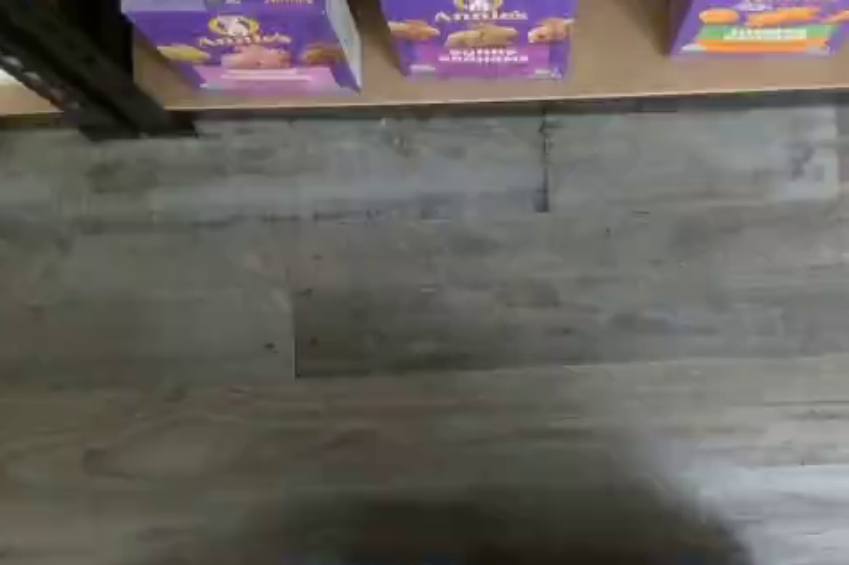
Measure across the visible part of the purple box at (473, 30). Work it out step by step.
True size ≈ 13.4 cm
Opposite edges: (391, 30), (571, 30)
Size in the image = 571 − 391 = 180 px
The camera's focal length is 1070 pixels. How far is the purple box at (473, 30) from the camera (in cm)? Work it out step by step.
Depth = focal length × true size / size in the image = 1070 × 13.4 / 180 = 79.7 cm
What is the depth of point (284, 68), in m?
0.84
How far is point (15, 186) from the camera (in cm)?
100.4
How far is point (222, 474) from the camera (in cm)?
99.5
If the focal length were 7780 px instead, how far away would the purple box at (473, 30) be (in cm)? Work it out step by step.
Depth = focal length × true size / size in the image = 7780 × 13.4 / 180 = 579.2 cm
